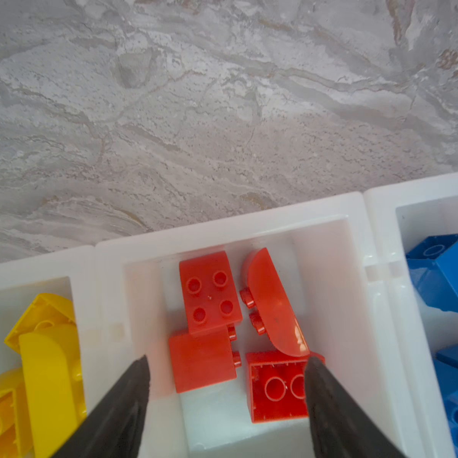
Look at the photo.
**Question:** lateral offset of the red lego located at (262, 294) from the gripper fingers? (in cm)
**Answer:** Just about 2.2 centimetres right.

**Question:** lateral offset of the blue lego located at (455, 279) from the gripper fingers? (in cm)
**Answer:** Just about 14.4 centimetres right.

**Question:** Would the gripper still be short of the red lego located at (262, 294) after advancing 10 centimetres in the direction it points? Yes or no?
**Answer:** No

